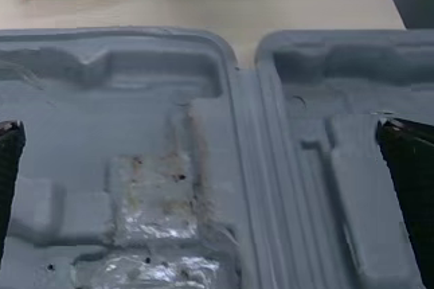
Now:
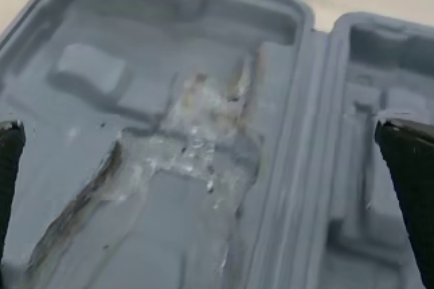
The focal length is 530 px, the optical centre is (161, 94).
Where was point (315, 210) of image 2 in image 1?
out of view
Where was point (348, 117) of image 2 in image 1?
[301, 162]
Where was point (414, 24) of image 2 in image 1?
[331, 33]
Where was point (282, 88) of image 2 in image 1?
[229, 154]
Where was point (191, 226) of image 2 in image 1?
out of view
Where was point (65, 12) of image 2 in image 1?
out of view
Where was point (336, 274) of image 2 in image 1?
out of view
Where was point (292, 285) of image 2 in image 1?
out of view
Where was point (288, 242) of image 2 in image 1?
out of view
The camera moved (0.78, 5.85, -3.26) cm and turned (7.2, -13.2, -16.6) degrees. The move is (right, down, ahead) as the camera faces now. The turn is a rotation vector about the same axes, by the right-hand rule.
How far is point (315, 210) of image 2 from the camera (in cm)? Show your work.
In image 1: out of view, so can't triangulate
Estimated depth ≈ 16.8 cm
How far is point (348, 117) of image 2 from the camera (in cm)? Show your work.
In image 1: (301, 162)
Lens distortion: small
With the camera's turn undone = (301, 162) rotated by (-7.2, 13.2, 16.6) degrees = (408, 301)
Shift in y = 301 - 117 = 184 px
Pixels from centre = 301 - 94 = 207 px
Depth = (focal length · move down - pixels from centre · move ahead) / shift = (530 · 5.85 - 207 · (-3.26)) / 184 = (3100.5 - (-674.82)) / 184 = 3775.32 / 184 = 20.5 cm
